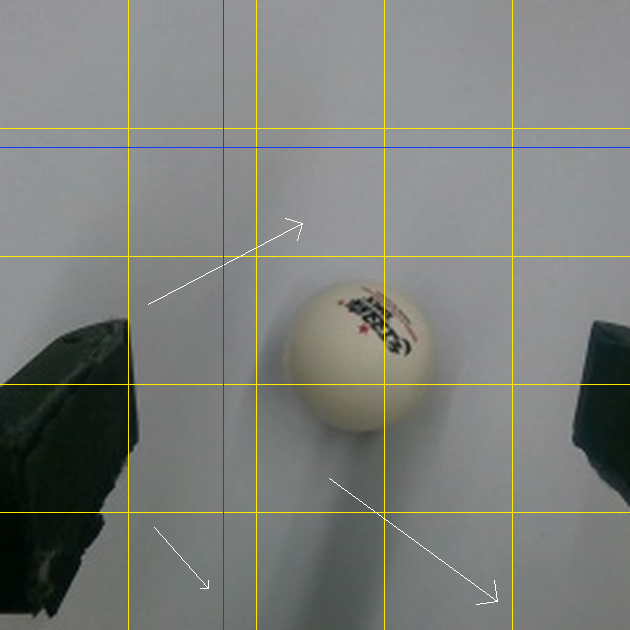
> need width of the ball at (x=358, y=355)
0.038 m, roughly.
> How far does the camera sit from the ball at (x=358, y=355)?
The camera is 0.141 m from the ball at (x=358, y=355).
